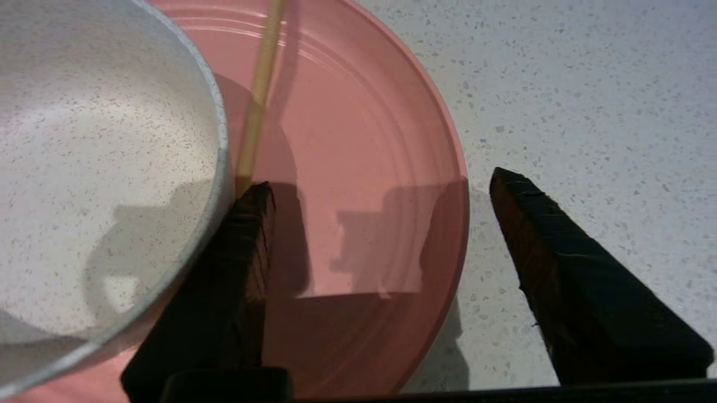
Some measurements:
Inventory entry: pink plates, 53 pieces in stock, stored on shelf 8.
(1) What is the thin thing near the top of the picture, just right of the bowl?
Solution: It is a thin, light brown stick that looks like a chopstick.
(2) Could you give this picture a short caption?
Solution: A robot gripper reaches for a speckled bowl resting on a pink plate.
(3) Camera-to-off-white bowl @ (95, 168) range? Answer in cm.
Solution: 14.4 centimeters
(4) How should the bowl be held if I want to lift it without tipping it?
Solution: Grip the rim firmly, keep it level
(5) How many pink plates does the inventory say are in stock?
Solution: The inventory lists 53 pink plates in stock.
(6) Is the speckled worktop @ (587, 83) further back in the scene than the single chopstick @ (258, 94)?
Solution: yes
